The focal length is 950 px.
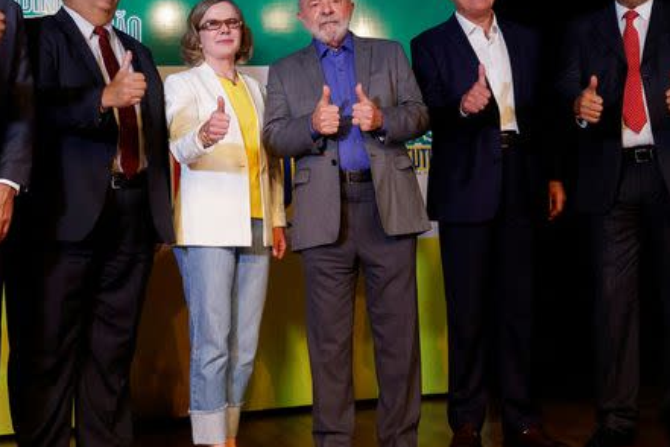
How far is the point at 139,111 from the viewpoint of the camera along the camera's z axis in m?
3.21

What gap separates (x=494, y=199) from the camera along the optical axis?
3.43 m

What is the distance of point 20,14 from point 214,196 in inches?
33.6

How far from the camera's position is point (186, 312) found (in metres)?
4.64

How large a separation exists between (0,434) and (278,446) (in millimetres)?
1454

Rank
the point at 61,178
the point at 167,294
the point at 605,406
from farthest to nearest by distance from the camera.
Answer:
the point at 167,294 → the point at 605,406 → the point at 61,178

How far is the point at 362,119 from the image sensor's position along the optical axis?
3.11 metres

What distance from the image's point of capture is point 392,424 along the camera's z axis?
3357mm

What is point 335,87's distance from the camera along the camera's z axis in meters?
3.37

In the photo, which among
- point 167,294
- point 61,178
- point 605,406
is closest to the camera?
point 61,178

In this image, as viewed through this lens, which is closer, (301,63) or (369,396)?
(301,63)

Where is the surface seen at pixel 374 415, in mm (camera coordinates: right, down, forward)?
(191, 931, 4679)

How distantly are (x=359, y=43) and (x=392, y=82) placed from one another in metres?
0.19

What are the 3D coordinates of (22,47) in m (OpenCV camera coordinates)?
(-0.95, -0.53, 2.87)

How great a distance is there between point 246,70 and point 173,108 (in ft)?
4.73

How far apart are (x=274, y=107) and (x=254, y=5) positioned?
1.58m

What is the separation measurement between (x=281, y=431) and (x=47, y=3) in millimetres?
2286

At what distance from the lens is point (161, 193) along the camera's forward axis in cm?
318

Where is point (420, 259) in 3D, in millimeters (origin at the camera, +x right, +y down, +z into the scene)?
(438, 182, 4919)

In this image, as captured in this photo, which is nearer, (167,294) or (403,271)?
(403,271)

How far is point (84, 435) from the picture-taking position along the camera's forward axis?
3.19 metres

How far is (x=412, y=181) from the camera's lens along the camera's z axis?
3321 mm

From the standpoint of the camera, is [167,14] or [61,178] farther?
[167,14]
